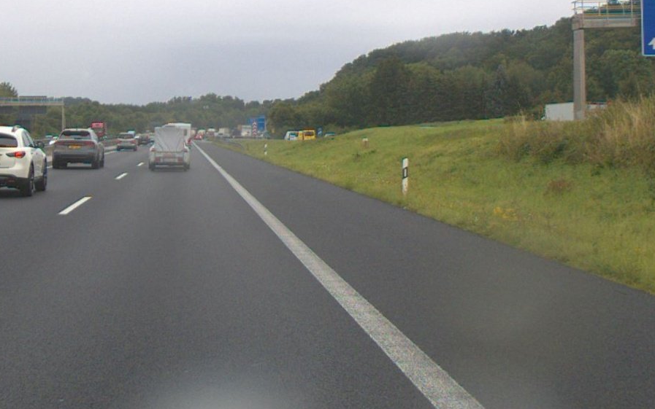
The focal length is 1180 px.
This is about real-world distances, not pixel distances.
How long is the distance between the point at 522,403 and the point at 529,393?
9.6 inches

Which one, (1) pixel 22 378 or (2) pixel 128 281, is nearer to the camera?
(1) pixel 22 378

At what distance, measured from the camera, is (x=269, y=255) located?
15.0 metres

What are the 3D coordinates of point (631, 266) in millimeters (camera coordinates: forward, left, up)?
(14254, -3513, -675)

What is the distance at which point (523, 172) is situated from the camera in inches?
1247

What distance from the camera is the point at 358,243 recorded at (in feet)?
55.7

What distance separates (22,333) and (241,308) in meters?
2.17

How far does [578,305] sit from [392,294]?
174 cm

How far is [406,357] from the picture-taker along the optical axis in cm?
842

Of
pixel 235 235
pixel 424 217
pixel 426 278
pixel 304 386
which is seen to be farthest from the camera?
pixel 424 217

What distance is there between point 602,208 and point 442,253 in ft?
27.0

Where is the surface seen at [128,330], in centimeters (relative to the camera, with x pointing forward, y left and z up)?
(917, 156, -95)

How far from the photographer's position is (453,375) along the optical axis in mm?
7772

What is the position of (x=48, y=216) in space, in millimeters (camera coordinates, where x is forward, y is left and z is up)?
(21187, 5078, -232)

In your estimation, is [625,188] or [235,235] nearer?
[235,235]

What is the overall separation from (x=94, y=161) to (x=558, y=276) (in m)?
39.3

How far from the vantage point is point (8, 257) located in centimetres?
1406

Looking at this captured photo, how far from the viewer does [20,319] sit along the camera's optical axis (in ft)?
31.8

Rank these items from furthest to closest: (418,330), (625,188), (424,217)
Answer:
(625,188)
(424,217)
(418,330)

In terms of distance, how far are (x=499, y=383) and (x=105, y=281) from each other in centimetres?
584

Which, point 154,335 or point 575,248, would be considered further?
point 575,248

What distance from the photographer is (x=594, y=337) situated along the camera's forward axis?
9436 millimetres

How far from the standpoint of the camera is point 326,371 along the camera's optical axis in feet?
25.6
